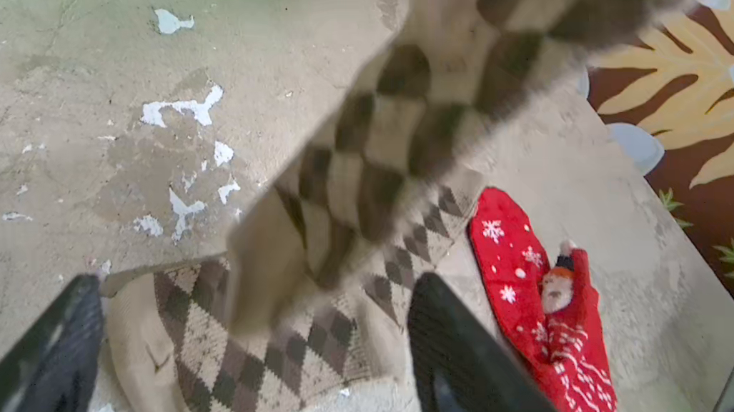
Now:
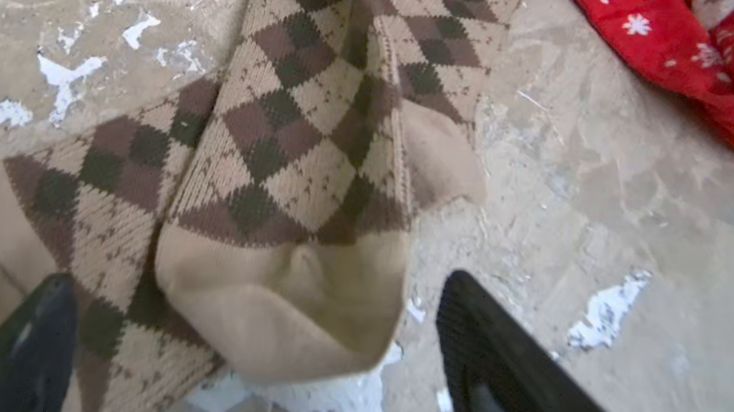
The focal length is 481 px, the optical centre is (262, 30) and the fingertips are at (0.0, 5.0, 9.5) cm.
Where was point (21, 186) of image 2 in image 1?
[160, 294]
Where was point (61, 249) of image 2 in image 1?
[177, 341]
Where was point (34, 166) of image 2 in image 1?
[168, 282]
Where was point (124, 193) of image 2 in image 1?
[213, 314]
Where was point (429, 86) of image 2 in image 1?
[385, 295]
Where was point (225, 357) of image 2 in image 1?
out of view
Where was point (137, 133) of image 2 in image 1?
[223, 274]
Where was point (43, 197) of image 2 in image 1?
[170, 304]
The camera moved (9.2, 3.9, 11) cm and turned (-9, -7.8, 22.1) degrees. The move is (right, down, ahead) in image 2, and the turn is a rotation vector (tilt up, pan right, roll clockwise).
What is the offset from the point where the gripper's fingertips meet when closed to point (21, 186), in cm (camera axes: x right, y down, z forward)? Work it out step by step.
In image 1: (160, 294)
Lens distortion: small
With the camera's turn undone = (160, 294) rotated by (9, 7.8, -22.1) degrees = (315, 208)
Disparity in x = 315 - 21 = 294 px
Pixels from centre = 315 - 262 = 53 px
Depth = (focal length · move right - pixels from centre · move ahead) / disparity = (481 · 9.2 - 53 · 11) / 294 = (4425.2 - 583) / 294 = 3842.2 / 294 = 13.1 cm
Right of the camera ≈ -6.6 cm
Down from the camera ≈ 4.0 cm
From the fingertips = (right, down, depth) - fingertips = (-6.6, 4.0, 13.1) - (0.0, 5.0, 9.5) = (-6.6, -1.0, 3.6) cm
Between the fingers? no
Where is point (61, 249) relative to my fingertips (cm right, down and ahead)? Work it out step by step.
In image 1: (177, 341)
Lens distortion: small
With the camera's turn undone = (177, 341) rotated by (9, 7.8, -22.1) degrees = (345, 241)
Disparity in x = 345 - 61 = 284 px
Pixels from centre = 345 - 262 = 83 px
Depth = (focal length · move right - pixels from centre · move ahead) / disparity = (481 · 9.2 - 83 · 11) / 284 = (4425.2 - 913) / 284 = 3512.2 / 284 = 12.4 cm
Right of the camera ≈ -5.2 cm
Down from the camera ≈ 5.3 cm
From the fingertips = (right, down, depth) - fingertips = (-5.2, 5.3, 12.4) - (0.0, 5.0, 9.5) = (-5.2, 0.3, 2.9) cm
Between the fingers? no
